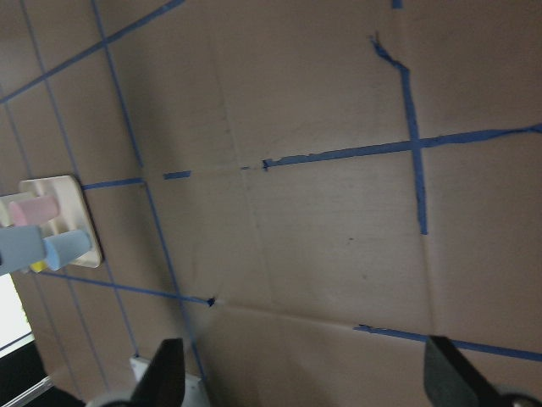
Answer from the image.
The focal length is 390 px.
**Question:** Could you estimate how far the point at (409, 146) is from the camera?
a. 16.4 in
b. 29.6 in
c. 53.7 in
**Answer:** a. 16.4 in

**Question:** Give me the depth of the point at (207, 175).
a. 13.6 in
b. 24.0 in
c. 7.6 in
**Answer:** b. 24.0 in

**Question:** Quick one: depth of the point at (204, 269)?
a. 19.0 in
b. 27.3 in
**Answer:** b. 27.3 in

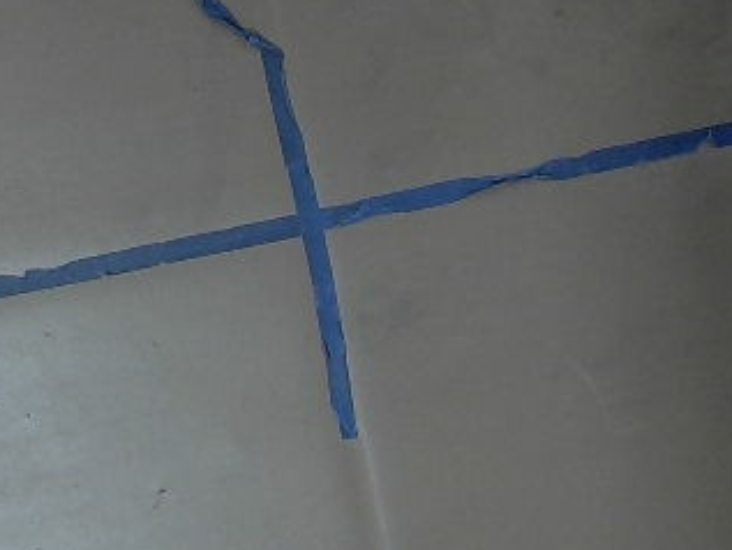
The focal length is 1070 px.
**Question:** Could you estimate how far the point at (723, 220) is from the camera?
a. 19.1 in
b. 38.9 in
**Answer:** a. 19.1 in

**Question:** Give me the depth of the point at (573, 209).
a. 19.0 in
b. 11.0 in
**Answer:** a. 19.0 in

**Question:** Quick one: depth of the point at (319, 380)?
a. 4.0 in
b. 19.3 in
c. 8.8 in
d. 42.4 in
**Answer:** b. 19.3 in

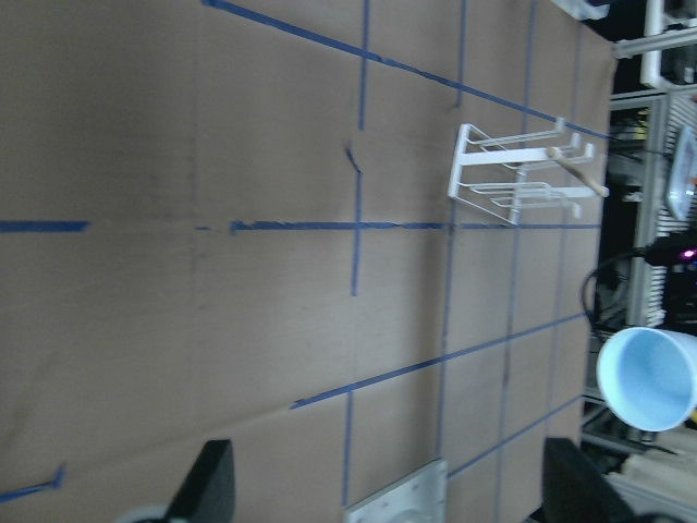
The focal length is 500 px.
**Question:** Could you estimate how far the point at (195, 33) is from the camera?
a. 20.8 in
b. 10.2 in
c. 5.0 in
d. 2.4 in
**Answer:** a. 20.8 in

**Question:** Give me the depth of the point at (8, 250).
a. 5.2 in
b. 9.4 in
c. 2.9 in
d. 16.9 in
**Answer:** d. 16.9 in

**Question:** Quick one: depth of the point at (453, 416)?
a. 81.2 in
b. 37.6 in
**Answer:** b. 37.6 in

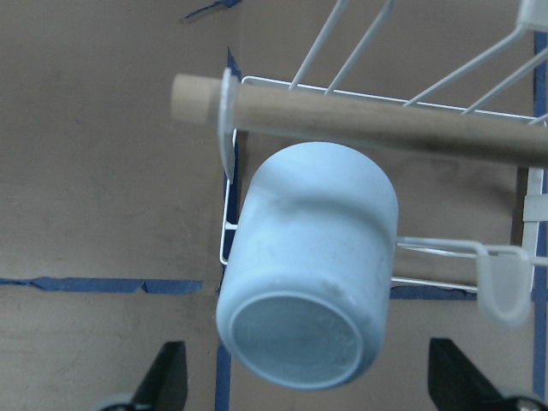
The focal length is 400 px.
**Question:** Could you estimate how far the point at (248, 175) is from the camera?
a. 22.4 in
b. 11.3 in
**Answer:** b. 11.3 in

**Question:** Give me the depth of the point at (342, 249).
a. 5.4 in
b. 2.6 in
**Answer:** a. 5.4 in

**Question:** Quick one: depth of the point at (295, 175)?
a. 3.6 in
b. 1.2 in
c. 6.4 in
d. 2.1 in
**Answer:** c. 6.4 in

